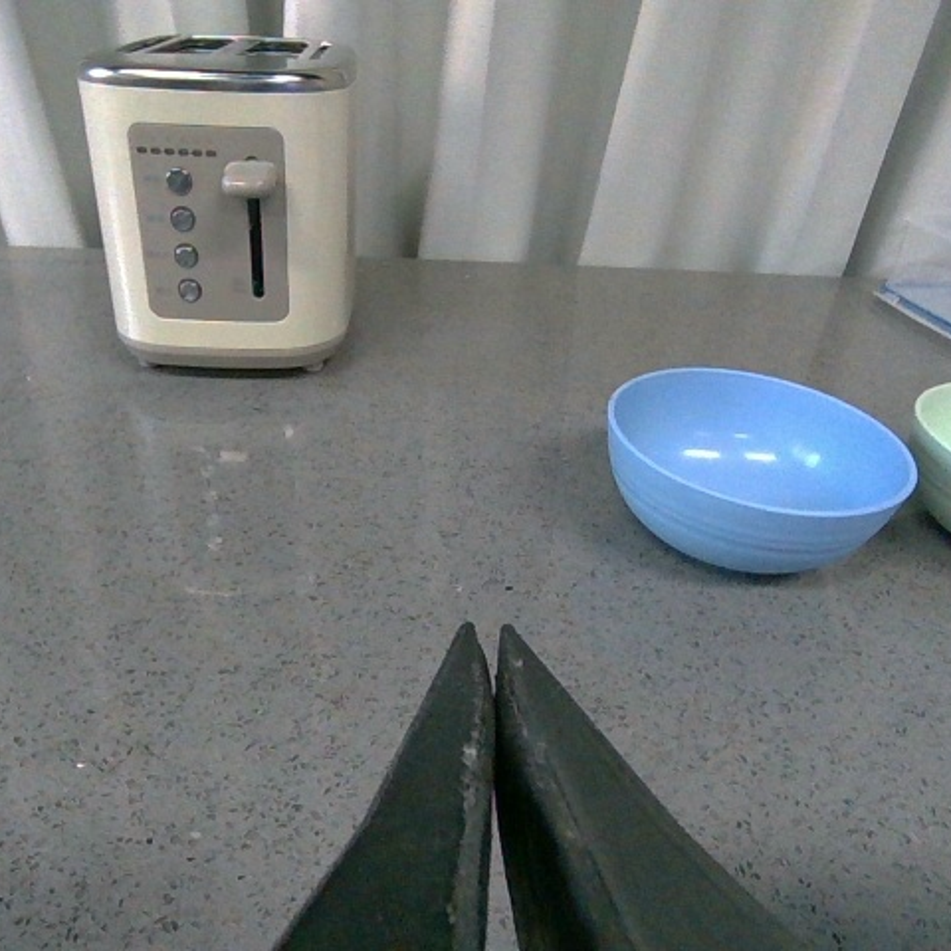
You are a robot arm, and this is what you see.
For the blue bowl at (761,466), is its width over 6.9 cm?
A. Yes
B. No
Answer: A. Yes
